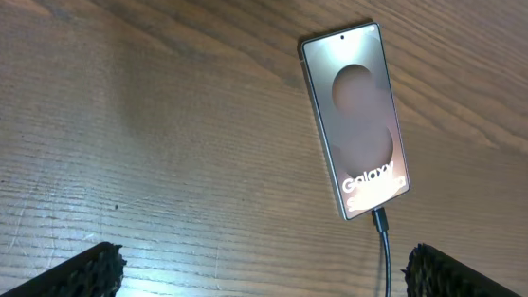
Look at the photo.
What's the span of the phone at pixel x=343, y=62 along its longest direction?
(A) 9.9 centimeters
(B) 25.5 centimeters
(C) 6.2 centimeters
(D) 15.9 centimeters

D

